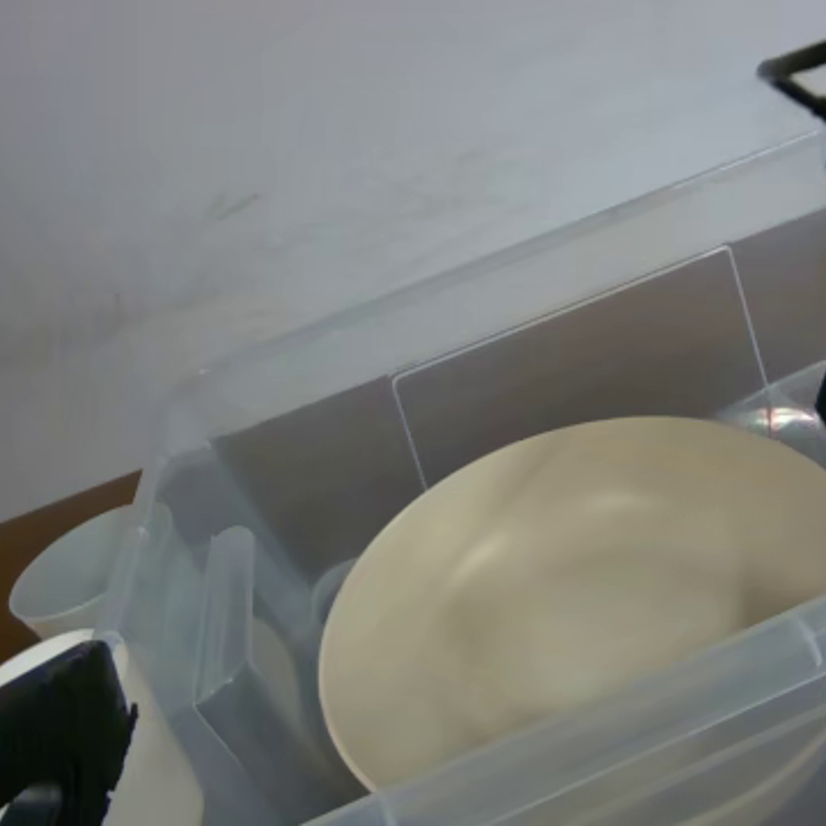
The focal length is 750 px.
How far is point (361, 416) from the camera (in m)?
0.378
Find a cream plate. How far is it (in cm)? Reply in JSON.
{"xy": [632, 535], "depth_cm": 32.8}
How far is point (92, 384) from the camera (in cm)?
58.2
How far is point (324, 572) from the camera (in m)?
0.406
